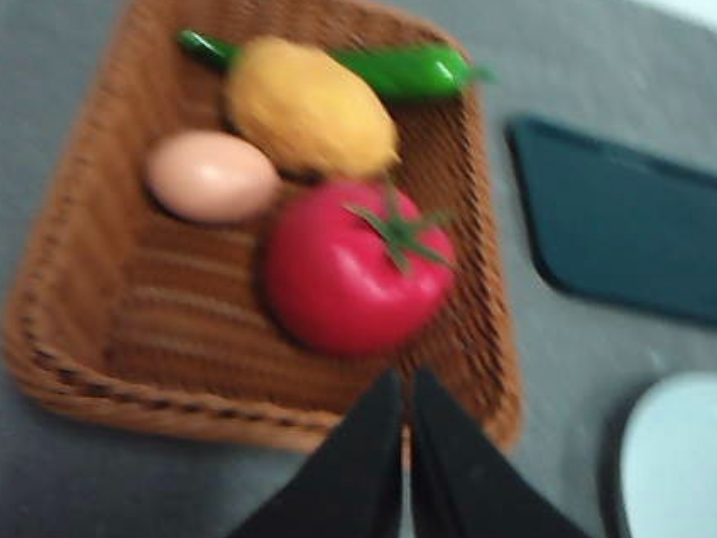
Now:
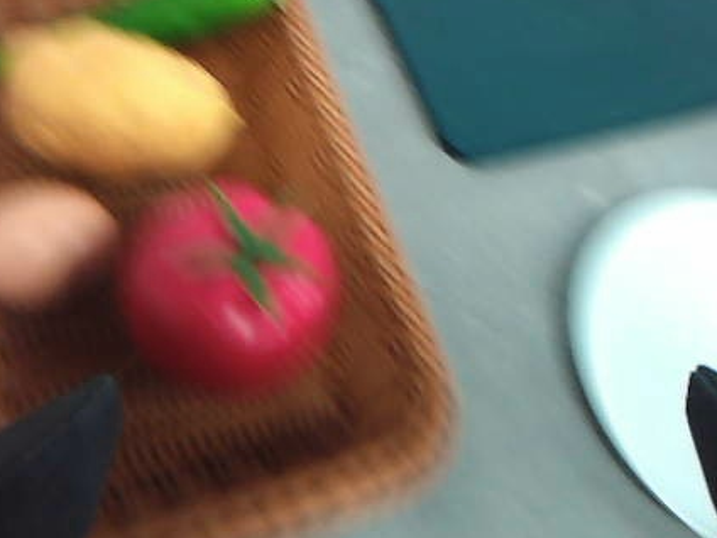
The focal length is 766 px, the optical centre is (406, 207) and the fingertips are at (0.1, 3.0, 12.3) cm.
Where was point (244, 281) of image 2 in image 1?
[388, 248]
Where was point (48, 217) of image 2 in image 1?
[237, 159]
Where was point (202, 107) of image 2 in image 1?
[379, 136]
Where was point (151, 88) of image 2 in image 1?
[351, 105]
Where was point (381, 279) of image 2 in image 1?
[482, 305]
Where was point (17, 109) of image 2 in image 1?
[244, 80]
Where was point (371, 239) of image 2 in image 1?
[484, 273]
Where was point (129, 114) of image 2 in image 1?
[327, 116]
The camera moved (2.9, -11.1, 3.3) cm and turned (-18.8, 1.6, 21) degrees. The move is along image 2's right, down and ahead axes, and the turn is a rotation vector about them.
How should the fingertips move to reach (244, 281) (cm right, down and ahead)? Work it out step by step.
In image 1: (388, 248)
Lens distortion: small
With the camera's turn undone = (388, 248) rotated by (18.8, -1.6, -21) degrees = (335, 5)
Disparity in y = 5 − 281 = -276 px
Pixels from centre = 5 − 207 = -202 px
Depth = (focal length × move down − pixels from centre × move ahead) ÷ disparity = (766 × (-11.1) − (-202) × 3.3) ÷ (-276) = (-8502.6 − (-666.6)) ÷ (-276) = -7836 ÷ (-276) = 28.4 cm
Right of the camera = (x − centre x) × depth ÷ focal length = (244 − 406) × 28.4 ÷ 766 = -6.0 cm
Down from the camera = (y − centre y) × depth ÷ focal length = (281 − 207) × 28.4 ÷ 766 = 2.7 cm
From the fingertips = (right, down, depth) − fingertips = (-6.0, 2.7, 28.4) − (0.1, 3.0, 12.3) = (-6.1, -0.3, 16.1) cm
Between the fingers? no
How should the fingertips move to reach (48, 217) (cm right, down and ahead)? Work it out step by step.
In image 1: (237, 159)
Lens distortion: small
With the camera's turn undone = (237, 159) rotated by (18.8, -1.6, -21) degrees = (149, -28)
Disparity in y = -28 − 217 = -245 px
Pixels from centre = -28 − 207 = -235 px
Depth = (focal length × move down − pixels from centre × move ahead) ÷ disparity = (766 × (-11.1) − (-235) × 3.3) ÷ (-245) = (-8502.6 − (-775.5)) ÷ (-245) = -7727.1 ÷ (-245) = 31.5 cm
Right of the camera = (x − centre x) × depth ÷ focal length = (48 − 406) × 31.5 ÷ 766 = -14.7 cm
Down from the camera = (y − centre y) × depth ÷ focal length = (217 − 207) × 31.5 ÷ 766 = 0.4 cm
From the fingertips = (right, down, depth) − fingertips = (-14.7, 0.4, 31.5) − (0.1, 3.0, 12.3) = (-14.8, -2.6, 19.2) cm
Between the fingers? no
